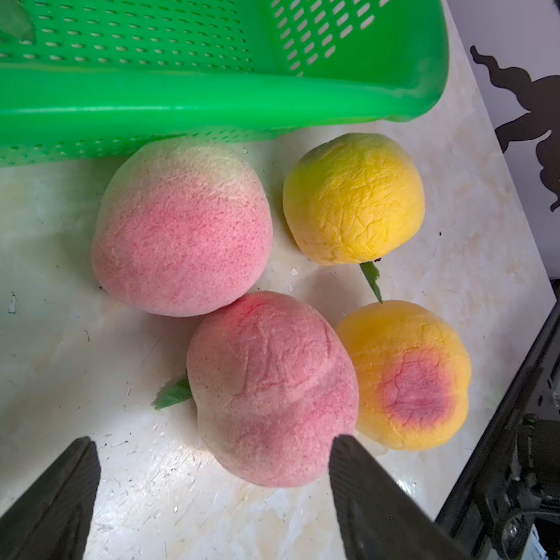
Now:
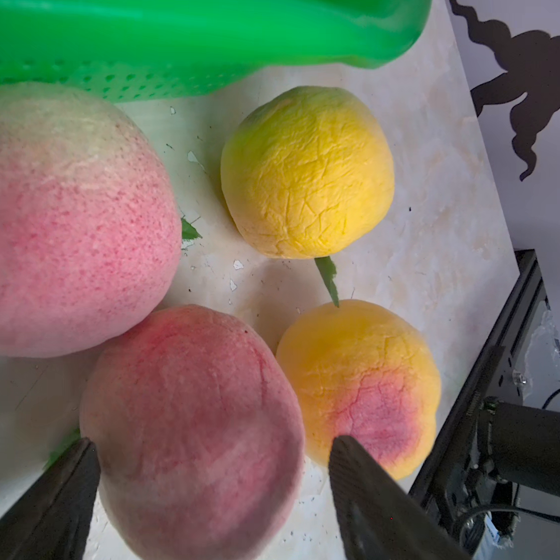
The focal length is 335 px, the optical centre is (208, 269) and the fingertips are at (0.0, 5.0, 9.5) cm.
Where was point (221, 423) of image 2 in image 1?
[301, 361]
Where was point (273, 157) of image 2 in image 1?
[331, 184]
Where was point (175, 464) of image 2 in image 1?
[270, 385]
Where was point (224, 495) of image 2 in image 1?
[304, 410]
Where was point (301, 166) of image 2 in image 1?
[352, 190]
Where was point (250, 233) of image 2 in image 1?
[309, 243]
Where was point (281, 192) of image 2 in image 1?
[337, 209]
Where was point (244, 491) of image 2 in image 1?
[318, 411]
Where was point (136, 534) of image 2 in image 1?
[238, 439]
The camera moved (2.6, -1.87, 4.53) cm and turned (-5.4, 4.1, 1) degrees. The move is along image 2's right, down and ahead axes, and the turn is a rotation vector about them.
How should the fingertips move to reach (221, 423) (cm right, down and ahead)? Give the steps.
In image 1: (301, 361)
Lens distortion: small
With the camera's turn undone = (301, 361) rotated by (5.4, -4.1, -1) degrees = (275, 325)
Shift in y = 325 - 423 = -98 px
Pixels from centre = 325 - 269 = 56 px
Depth = (focal length * move down - pixels from centre * move ahead) / shift = (335 * (-1.87) - 56 * 4.53) / (-98) = (-626.45 - 253.68) / (-98) = -880.13 / (-98) = 9.0 cm
Right of the camera ≈ 0.3 cm
Down from the camera ≈ 3.9 cm
From the fingertips = (right, down, depth) - fingertips = (0.3, 3.9, 9.0) - (0.0, 5.0, 9.5) = (0.3, -1.1, -0.5) cm
Would the fingertips close on that exact spot? maybe
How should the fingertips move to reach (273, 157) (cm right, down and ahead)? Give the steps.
In image 1: (331, 184)
Lens distortion: small
With the camera's turn undone = (331, 184) rotated by (5.4, -4.1, -1) degrees = (306, 150)
Shift in x = 306 - 273 = 33 px
Pixels from centre = 306 - 208 = 98 px
Depth = (focal length * move right - pixels from centre * move ahead) / shift = (335 * 2.6 - 98 * 4.53) / 33 = (871 - 443.94) / 33 = 427.06 / 33 = 12.9 cm
Right of the camera ≈ 2.5 cm
Down from the camera ≈ -4.0 cm
From the fingertips = (right, down, depth) - fingertips = (2.5, -4.0, 12.9) - (0.0, 5.0, 9.5) = (2.5, -9.0, 3.4) cm
Would the fingertips close on that exact spot? no
